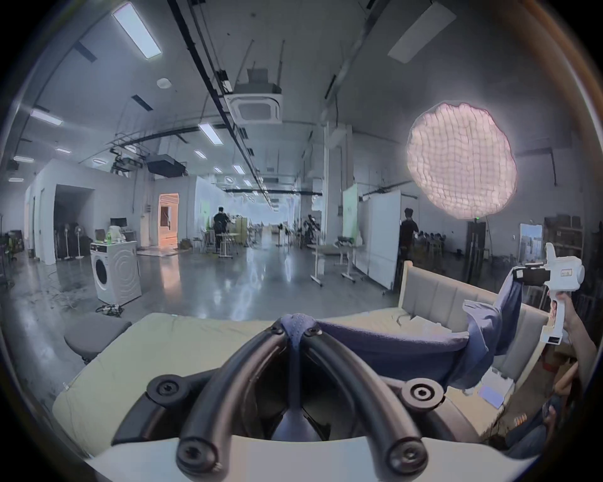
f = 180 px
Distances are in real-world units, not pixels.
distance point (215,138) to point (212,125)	61.5 centimetres
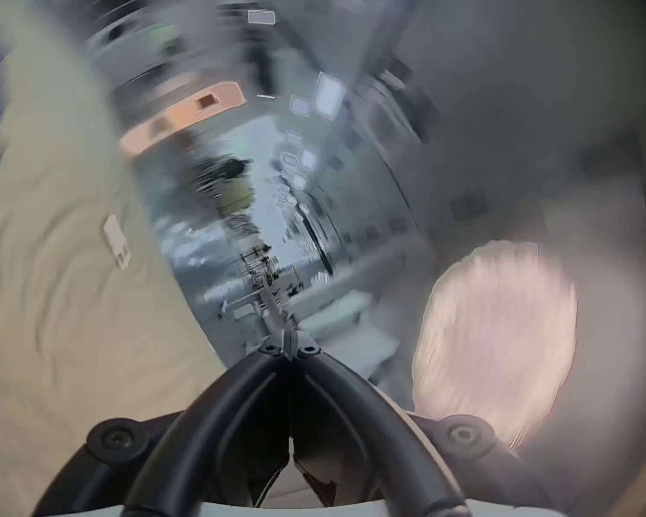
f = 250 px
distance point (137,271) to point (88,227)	26.7 centimetres
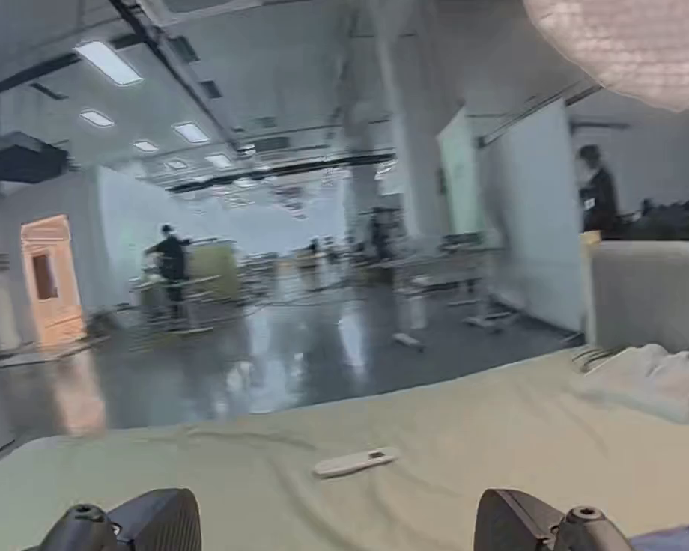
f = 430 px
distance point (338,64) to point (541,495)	824.2 centimetres
